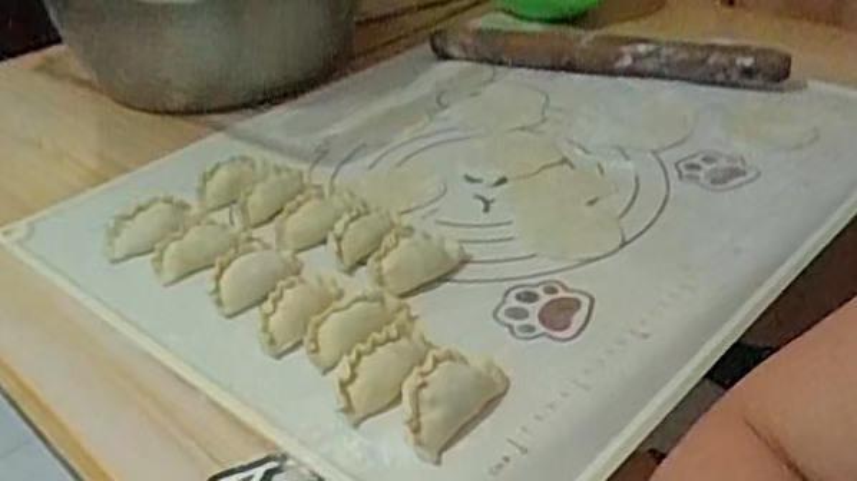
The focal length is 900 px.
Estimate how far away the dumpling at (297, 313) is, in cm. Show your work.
Opposite edges: (333, 279), (268, 353)
Real span ≈ 5.0 cm
Span in pixels = sqrt((333 - 268)^2 + (353 - 279)^2) = 98 px
Distance from the camera = focal length * real span / span in pixels = 900 * 5.0 / 98 = 45.9 cm
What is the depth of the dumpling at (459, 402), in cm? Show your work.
Opposite edges: (497, 363), (415, 450)
Real span ≈ 5.2 cm
Span in pixels = sqrt((497 - 415)^2 + (450 - 363)^2) = 120 px
Distance from the camera = focal length * real span / span in pixels = 900 * 5.2 / 120 = 39.0 cm
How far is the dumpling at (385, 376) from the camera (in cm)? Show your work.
Opposite edges: (338, 409), (423, 334)
Real span ≈ 5.2 cm
Span in pixels = sqrt((423 - 338)^2 + (409 - 334)^2) = 113 px
Distance from the camera = focal length * real span / span in pixels = 900 * 5.2 / 113 = 41.4 cm
